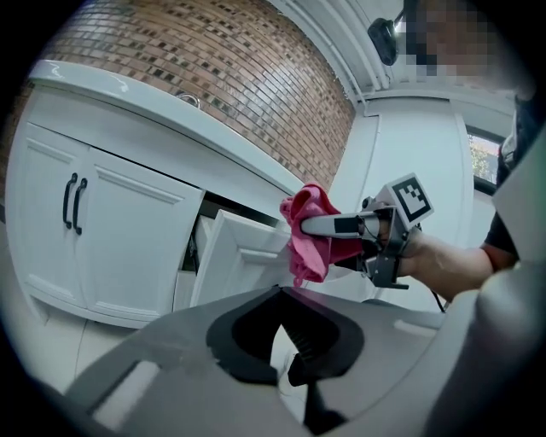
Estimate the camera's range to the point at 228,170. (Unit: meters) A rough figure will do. Looks like 0.30 m.
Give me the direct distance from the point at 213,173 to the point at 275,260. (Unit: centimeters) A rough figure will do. ~25 cm
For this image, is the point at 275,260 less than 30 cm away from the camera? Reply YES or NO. YES
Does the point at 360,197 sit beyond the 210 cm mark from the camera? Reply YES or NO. NO
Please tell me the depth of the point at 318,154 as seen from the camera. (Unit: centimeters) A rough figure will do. Maybe 111 cm.
